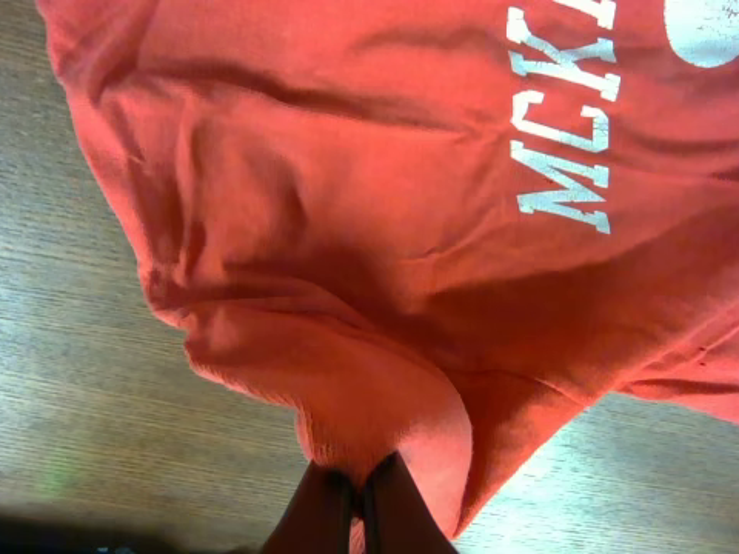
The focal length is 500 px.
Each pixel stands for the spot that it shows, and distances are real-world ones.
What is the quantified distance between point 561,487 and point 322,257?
16.9 cm

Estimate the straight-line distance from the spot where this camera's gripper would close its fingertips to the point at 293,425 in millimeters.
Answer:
137

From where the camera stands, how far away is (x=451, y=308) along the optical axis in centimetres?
20.1

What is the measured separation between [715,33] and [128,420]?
0.903 ft

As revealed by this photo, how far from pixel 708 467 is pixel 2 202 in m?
0.34

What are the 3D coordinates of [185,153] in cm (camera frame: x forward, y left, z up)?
(17.1, 6.4, 4.3)

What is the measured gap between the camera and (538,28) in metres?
0.17

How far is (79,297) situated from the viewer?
0.20 meters

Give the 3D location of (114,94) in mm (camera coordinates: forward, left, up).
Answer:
(163, 84, 60)

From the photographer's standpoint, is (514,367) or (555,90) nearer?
(555,90)

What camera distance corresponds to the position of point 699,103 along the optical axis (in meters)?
0.18

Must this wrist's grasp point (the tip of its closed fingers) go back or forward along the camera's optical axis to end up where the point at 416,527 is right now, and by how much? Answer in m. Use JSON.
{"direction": "back", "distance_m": 0.035}

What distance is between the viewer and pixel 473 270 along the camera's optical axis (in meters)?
0.20

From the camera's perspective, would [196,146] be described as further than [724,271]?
No

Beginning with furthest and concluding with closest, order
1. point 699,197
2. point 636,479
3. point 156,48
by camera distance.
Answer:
point 636,479 > point 699,197 > point 156,48

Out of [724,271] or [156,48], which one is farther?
[724,271]

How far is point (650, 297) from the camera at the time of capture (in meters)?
0.20

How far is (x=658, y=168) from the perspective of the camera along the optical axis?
0.19 meters

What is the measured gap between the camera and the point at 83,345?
0.20 m

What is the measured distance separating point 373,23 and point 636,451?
227mm

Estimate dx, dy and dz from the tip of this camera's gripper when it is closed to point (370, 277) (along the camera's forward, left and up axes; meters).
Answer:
(0.099, -0.002, 0.034)

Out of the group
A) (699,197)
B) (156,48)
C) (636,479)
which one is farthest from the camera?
(636,479)

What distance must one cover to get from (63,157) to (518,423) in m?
0.20

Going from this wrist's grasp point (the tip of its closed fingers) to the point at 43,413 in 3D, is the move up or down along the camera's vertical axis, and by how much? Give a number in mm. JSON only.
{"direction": "down", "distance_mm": 25}

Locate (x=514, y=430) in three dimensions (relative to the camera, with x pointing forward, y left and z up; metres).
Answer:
(0.204, -0.059, -0.063)

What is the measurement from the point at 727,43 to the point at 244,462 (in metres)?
0.26

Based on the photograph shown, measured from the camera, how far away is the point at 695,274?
196mm
